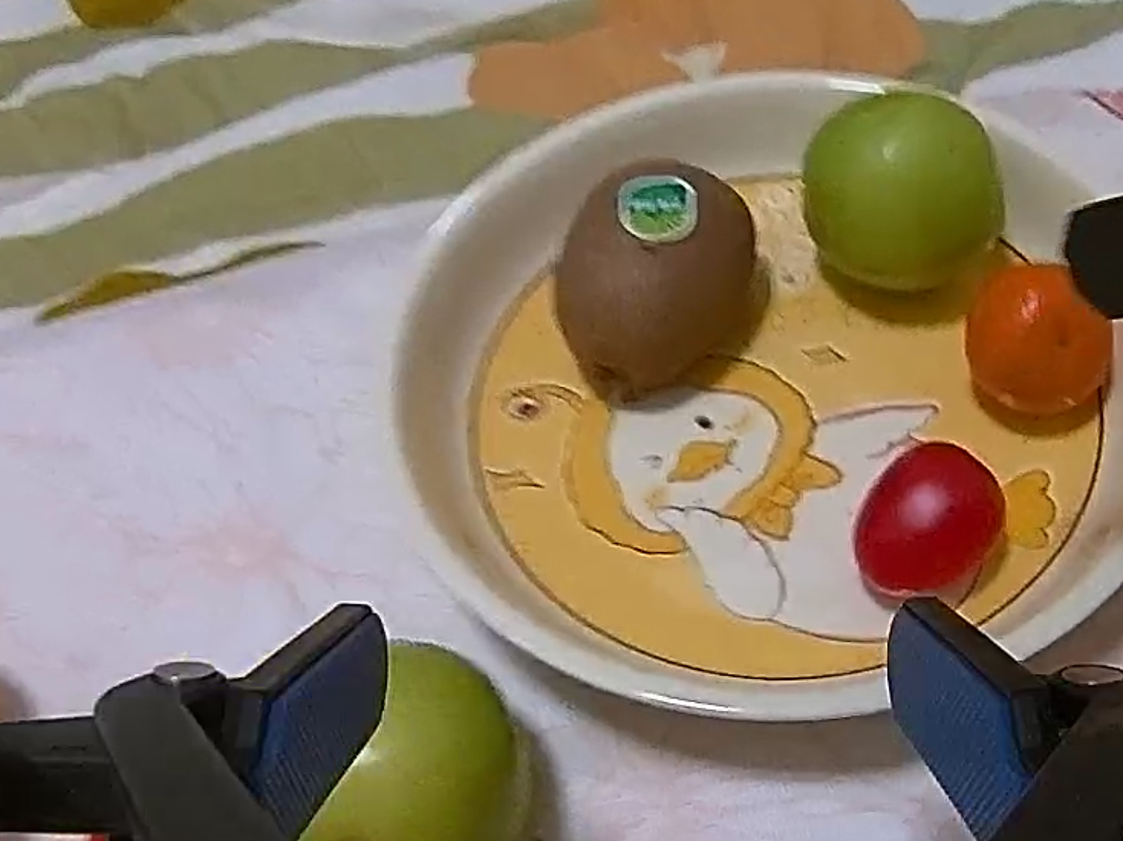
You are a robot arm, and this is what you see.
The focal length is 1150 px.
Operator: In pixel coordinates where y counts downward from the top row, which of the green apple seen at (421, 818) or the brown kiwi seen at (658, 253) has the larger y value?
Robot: the green apple
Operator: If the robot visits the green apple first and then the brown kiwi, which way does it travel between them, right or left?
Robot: right
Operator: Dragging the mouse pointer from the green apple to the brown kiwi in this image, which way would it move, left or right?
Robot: right
